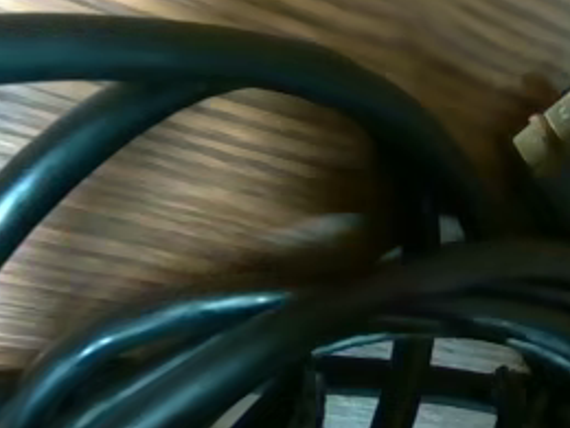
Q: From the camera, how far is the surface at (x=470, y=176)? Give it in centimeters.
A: 9.5
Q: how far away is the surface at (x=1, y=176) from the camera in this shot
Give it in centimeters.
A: 8.0
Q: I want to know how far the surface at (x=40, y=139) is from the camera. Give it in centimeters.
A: 7.9
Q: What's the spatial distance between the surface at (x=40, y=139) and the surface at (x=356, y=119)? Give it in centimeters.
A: 3.4
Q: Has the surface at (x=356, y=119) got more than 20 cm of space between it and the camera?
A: No
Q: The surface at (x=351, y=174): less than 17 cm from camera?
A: Yes
